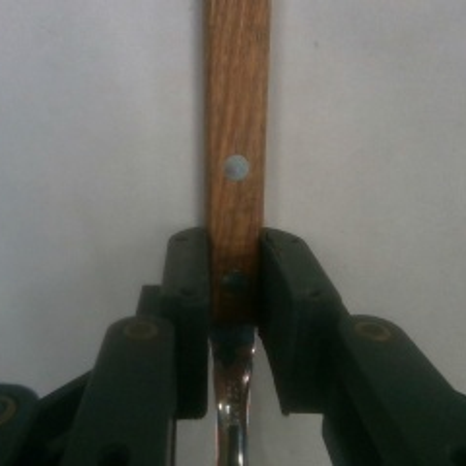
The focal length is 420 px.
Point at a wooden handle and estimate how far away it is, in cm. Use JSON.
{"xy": [237, 206], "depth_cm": 8.6}
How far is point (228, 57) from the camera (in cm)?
8.2
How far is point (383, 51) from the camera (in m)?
0.106
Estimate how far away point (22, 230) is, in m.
0.109
